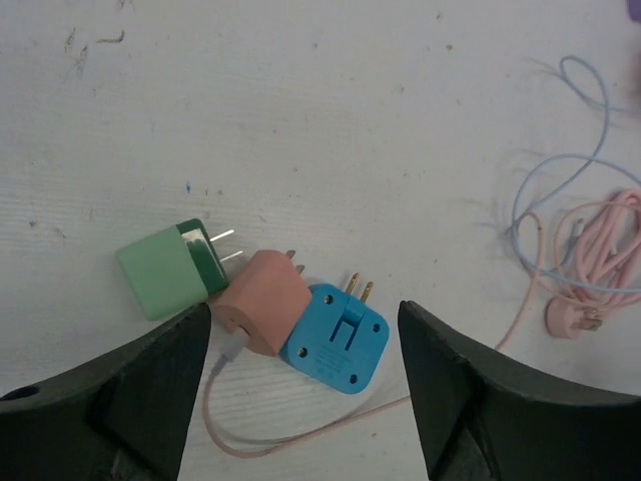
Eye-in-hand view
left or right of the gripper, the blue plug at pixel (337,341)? Right, as far as I can tell.
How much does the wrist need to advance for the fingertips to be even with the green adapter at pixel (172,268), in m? 0.041 meters or so.
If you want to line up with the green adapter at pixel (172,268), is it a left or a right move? I'd say left.
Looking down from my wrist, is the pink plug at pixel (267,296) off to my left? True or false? true
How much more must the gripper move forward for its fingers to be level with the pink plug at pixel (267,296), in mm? About 41 millimeters along the axis.
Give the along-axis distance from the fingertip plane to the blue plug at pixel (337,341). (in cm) Something like 3.6 centimeters.
